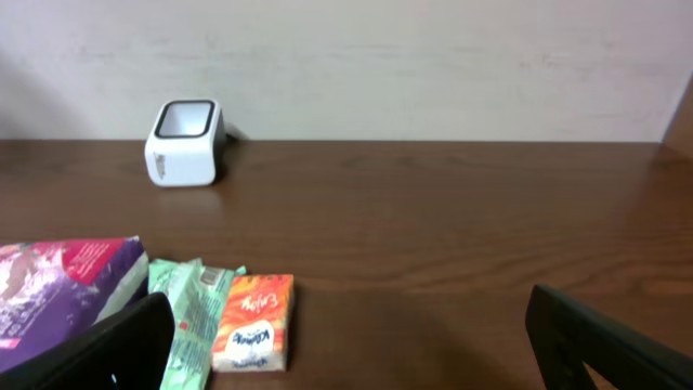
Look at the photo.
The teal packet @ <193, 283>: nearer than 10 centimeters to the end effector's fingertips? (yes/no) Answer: no
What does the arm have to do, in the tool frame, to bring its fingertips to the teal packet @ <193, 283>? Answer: left by 12.2 centimeters, down by 11.1 centimeters, forward by 15.3 centimeters
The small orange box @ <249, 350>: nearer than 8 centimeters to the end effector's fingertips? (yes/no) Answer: no
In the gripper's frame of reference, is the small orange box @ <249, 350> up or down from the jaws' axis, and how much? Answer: down by 12.6 centimeters
